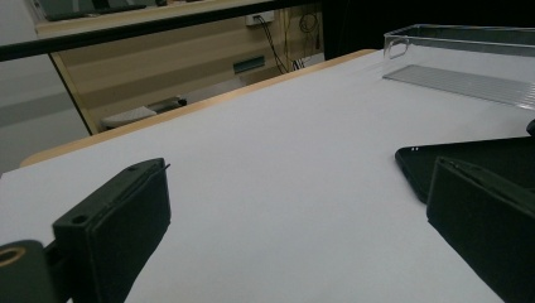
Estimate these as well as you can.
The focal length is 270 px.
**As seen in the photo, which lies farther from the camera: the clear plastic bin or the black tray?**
the clear plastic bin

